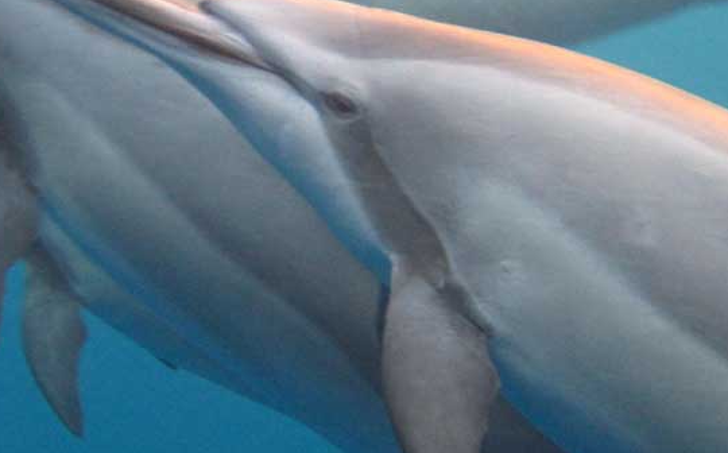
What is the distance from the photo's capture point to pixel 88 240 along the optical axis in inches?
101

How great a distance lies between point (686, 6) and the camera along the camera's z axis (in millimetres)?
4217

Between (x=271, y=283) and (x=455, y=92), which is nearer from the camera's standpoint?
(x=455, y=92)

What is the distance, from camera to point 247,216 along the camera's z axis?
7.49ft

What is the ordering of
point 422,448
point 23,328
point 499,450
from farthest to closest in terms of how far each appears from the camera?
point 23,328 → point 499,450 → point 422,448

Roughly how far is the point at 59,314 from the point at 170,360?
1.30 ft

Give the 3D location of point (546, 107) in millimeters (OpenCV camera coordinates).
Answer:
(294, -193, 1679)

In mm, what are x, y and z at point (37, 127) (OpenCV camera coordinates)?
(-780, -236, 2414)

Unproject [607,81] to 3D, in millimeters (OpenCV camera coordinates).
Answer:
(406, -242, 1744)

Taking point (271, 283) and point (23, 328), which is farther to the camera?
point (23, 328)

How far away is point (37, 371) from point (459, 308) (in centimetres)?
207

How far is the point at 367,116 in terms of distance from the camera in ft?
5.60

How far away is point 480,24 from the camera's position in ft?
13.5

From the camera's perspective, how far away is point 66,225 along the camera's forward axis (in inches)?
103

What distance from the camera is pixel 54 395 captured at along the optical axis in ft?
10.8

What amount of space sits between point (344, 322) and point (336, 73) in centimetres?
74

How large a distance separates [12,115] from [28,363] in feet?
3.93

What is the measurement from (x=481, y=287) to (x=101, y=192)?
1.14m

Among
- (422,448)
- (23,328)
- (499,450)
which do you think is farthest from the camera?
(23,328)

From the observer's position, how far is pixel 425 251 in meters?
1.68

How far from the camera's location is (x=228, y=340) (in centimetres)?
253

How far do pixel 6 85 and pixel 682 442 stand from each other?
5.48ft

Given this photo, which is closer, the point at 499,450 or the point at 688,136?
the point at 688,136
